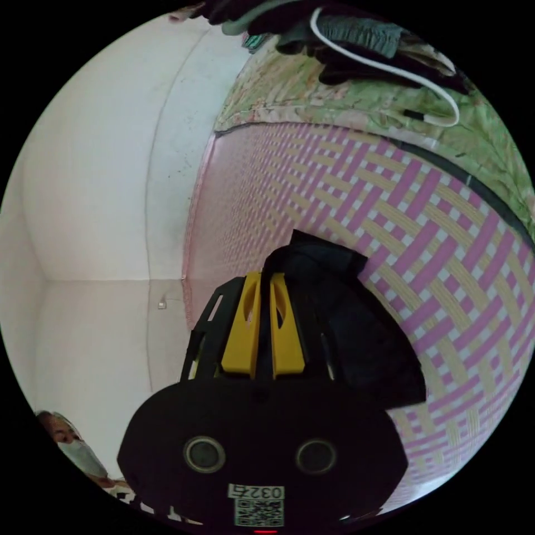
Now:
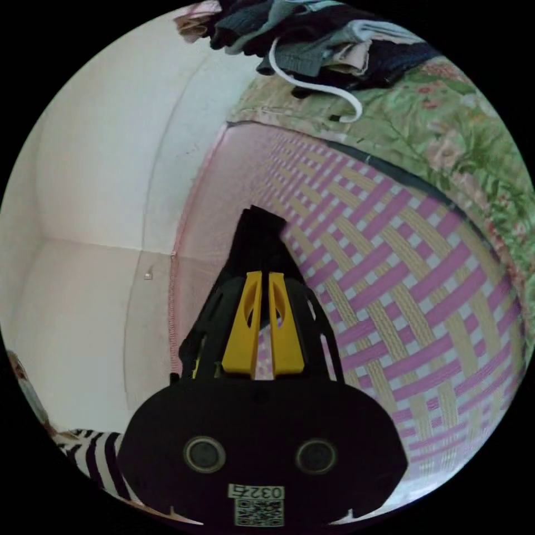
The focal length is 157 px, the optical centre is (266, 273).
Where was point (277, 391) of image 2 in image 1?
on the gripper
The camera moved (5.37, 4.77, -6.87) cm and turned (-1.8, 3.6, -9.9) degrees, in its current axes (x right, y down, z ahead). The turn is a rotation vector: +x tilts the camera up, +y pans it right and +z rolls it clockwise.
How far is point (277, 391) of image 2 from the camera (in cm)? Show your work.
In image 1: it moves with the camera, so can't triangulate
Estimated depth ≈ 4.5 cm
